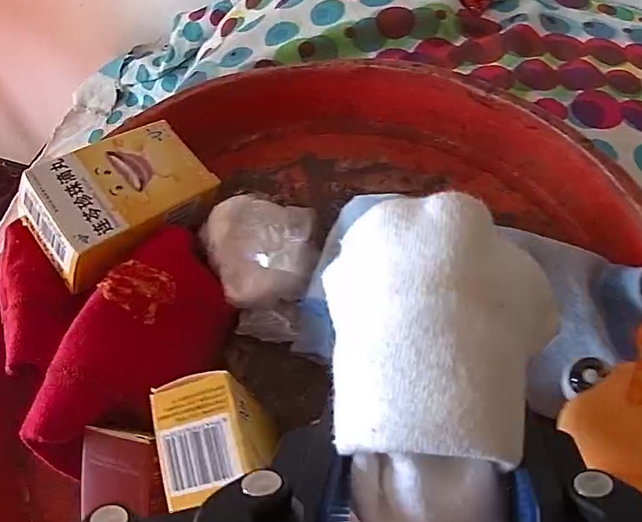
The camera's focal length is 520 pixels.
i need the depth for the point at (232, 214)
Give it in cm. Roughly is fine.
21 cm
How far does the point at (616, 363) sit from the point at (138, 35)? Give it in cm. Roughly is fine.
66 cm
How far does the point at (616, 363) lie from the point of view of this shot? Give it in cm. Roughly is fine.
14 cm
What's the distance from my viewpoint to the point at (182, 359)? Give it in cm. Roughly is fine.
19 cm
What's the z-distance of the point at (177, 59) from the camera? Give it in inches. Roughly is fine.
20 in
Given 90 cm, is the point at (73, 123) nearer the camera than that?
yes
